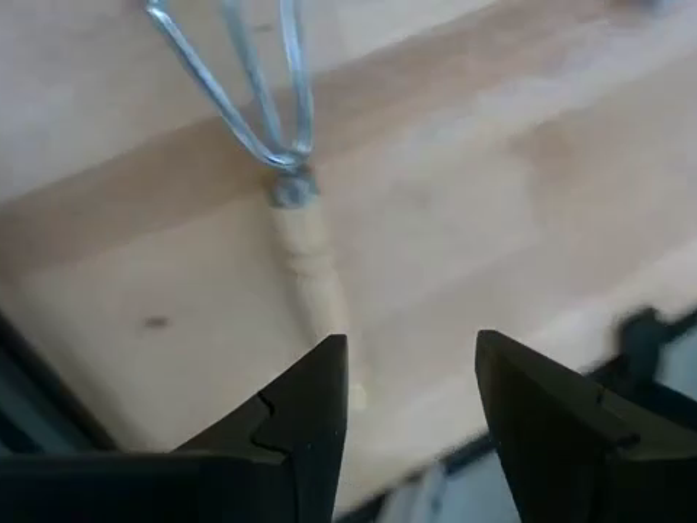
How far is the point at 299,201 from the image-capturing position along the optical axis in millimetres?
163

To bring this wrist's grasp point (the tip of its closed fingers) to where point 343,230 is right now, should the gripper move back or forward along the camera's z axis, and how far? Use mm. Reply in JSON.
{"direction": "forward", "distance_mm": 65}

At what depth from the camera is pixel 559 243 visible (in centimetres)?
21.2

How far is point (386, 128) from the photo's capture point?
164mm

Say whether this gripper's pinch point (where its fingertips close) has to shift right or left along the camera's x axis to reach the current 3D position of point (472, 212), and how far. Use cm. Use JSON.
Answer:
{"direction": "right", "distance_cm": 3.6}

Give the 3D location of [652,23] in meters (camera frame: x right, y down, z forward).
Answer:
(0.122, -0.095, 0.184)

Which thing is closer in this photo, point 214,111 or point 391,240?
point 214,111

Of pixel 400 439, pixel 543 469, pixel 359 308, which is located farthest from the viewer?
pixel 400 439

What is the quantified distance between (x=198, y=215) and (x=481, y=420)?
17.6cm

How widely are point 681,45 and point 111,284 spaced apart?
242 mm

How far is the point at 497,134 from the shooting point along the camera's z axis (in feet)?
0.588

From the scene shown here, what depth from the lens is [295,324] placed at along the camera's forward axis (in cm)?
18.2

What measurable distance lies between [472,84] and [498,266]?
0.079 m

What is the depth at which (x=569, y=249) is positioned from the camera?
21.6 cm

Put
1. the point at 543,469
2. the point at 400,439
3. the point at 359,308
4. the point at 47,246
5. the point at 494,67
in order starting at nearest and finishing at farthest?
the point at 543,469
the point at 47,246
the point at 494,67
the point at 359,308
the point at 400,439

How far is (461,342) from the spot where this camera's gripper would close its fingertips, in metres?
0.114

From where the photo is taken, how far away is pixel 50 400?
0.152 metres

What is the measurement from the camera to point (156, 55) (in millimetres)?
133

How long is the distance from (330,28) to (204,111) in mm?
46

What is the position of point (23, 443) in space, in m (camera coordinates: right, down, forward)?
(-0.100, 0.056, 0.147)

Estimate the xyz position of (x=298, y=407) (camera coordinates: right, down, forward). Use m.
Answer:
(-0.007, 0.022, 0.070)

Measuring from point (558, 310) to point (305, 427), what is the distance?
19.8cm

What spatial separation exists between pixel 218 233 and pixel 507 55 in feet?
0.395

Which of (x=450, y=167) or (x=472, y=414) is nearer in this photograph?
(x=450, y=167)

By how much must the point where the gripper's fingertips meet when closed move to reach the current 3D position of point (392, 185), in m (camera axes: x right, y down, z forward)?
(0.002, -0.048, 0.064)

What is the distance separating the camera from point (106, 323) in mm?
158

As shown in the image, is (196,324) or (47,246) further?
(196,324)
